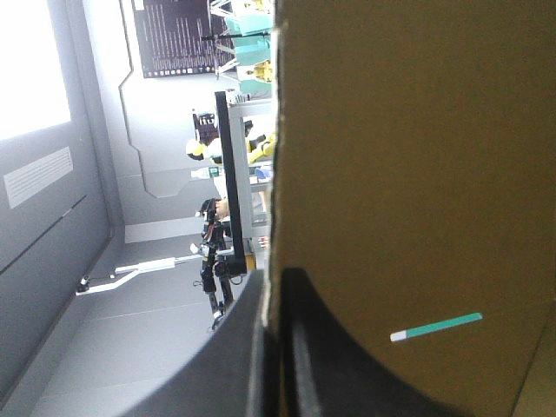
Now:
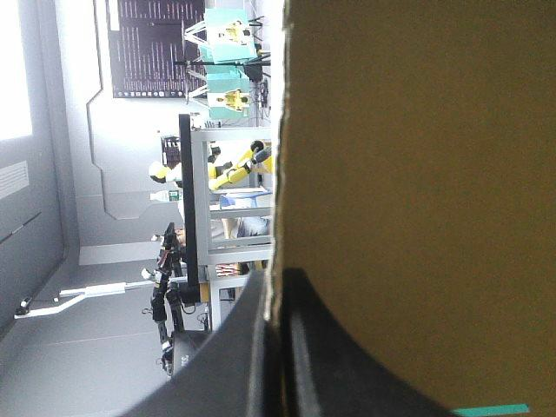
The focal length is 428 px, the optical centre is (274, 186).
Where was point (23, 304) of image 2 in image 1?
[83, 282]
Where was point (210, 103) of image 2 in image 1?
[240, 77]
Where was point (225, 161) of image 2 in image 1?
[258, 134]
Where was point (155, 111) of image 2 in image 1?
[186, 89]
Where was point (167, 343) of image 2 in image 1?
[218, 312]
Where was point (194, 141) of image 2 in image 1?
[231, 117]
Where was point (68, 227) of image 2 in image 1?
[112, 207]
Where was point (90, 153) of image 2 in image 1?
[126, 134]
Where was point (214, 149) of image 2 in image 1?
[246, 123]
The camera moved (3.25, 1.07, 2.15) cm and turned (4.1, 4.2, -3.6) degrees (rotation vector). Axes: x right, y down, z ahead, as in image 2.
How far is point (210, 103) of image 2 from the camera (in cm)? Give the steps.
Same point in image 1: (240, 77)
Lens distortion: small
Without the rotation = (240, 77) rotated by (-4.1, -4.2, 3.6) degrees = (215, 105)
Disparity in x = 215 − 210 = 5 px, too small to triangulate
Depth by eye ≈ 292.3 cm
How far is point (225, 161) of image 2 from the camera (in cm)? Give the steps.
Same point in image 1: (258, 134)
Lens distortion: small
Without the rotation = (258, 134) rotated by (-4.1, -4.2, 3.6) degrees = (229, 163)
Disparity in x = 229 − 225 = 4 px, too small to triangulate
Depth by eye ≈ 320.3 cm
